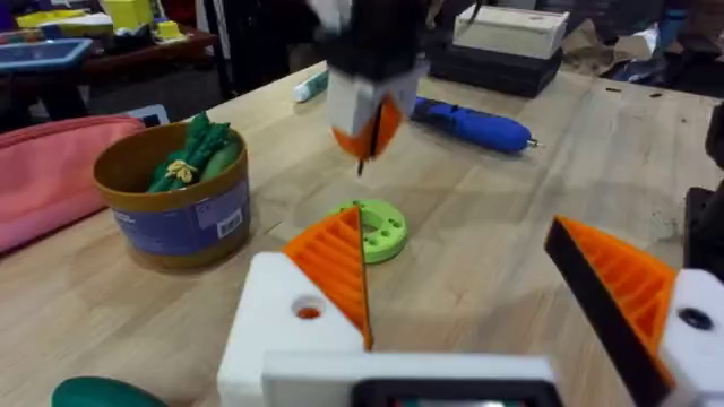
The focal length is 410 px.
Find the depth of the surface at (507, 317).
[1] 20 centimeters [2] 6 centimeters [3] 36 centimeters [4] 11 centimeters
[3]
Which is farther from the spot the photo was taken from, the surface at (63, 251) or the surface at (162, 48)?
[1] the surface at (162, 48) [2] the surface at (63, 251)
[1]
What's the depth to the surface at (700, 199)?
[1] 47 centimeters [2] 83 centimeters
[1]
